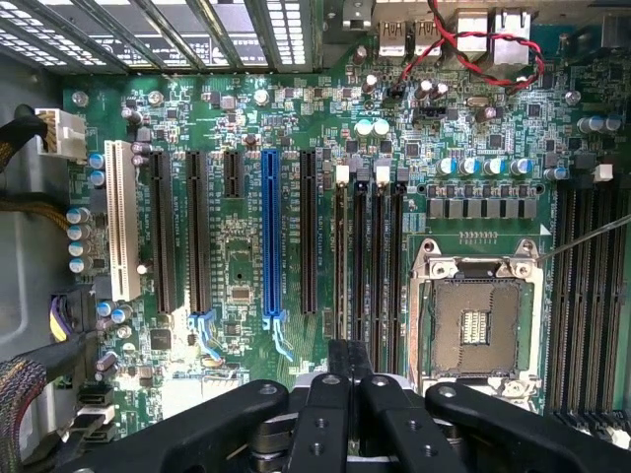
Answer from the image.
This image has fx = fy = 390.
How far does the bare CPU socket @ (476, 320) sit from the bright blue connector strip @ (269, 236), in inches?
5.0 in

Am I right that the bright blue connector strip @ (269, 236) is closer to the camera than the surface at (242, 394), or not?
Nope

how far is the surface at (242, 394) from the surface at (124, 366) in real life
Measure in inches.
6.3 in

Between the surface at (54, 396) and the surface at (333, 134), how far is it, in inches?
8.5 in

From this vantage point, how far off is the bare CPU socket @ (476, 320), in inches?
8.7 in

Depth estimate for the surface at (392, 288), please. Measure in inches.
8.6 in

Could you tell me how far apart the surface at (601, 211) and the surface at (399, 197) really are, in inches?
4.5 in

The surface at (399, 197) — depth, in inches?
8.3 in

